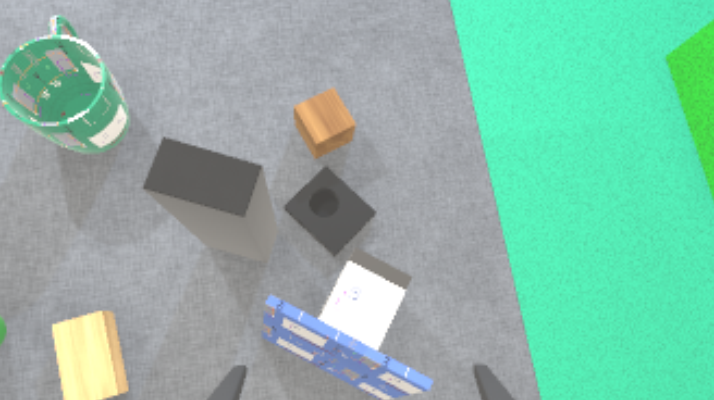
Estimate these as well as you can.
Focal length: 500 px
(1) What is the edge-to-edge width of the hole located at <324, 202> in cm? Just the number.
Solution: 3
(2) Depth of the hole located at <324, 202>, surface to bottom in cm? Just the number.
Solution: 1
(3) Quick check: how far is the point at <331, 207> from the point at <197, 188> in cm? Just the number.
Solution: 21
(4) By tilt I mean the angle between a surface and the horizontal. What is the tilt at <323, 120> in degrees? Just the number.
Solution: 0
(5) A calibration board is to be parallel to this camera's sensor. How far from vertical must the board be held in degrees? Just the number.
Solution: 74
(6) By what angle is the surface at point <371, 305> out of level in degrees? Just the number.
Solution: 0
